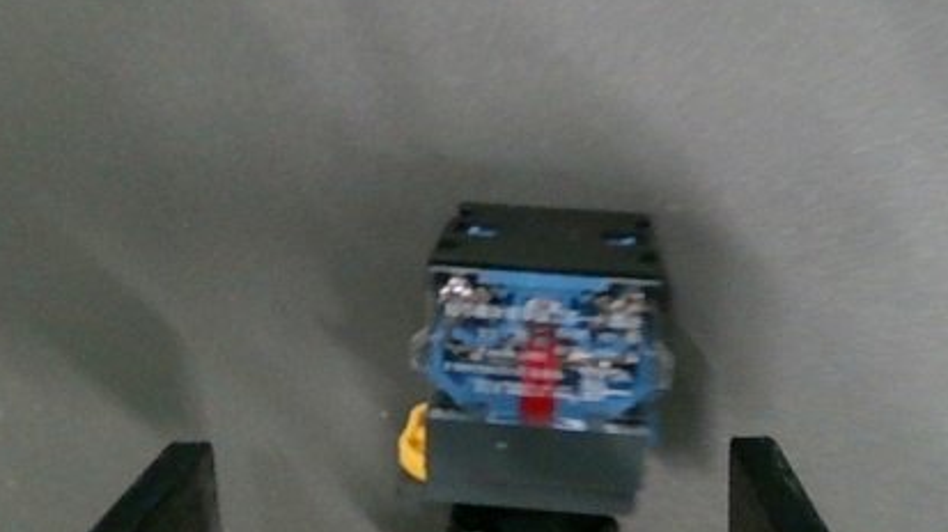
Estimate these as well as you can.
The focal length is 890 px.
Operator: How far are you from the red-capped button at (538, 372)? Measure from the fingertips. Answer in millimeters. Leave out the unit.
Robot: 52
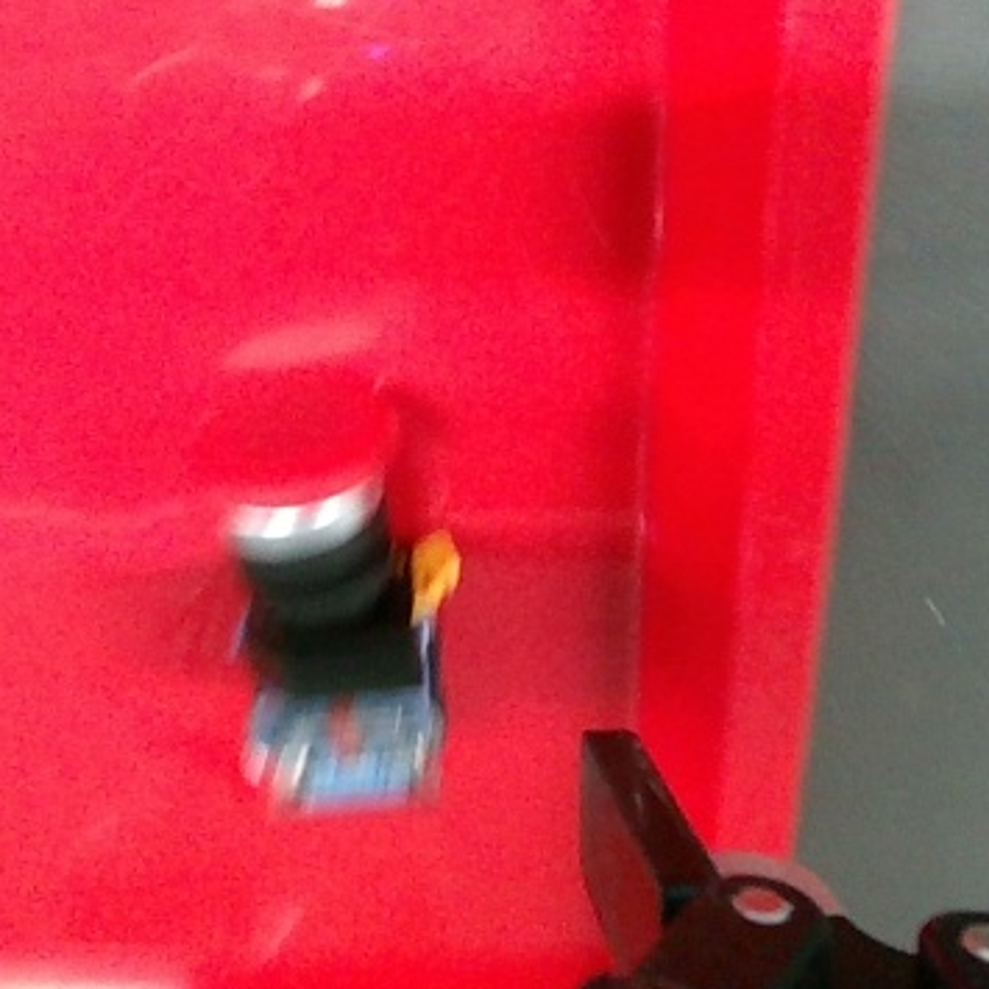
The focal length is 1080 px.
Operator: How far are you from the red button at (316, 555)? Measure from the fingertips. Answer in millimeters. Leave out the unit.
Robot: 40
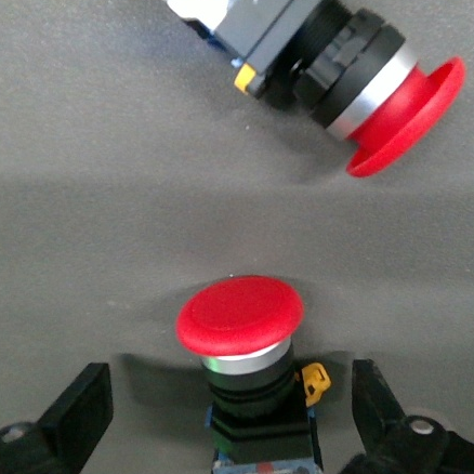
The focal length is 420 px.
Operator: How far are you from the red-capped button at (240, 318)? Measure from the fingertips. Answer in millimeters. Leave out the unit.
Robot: 59
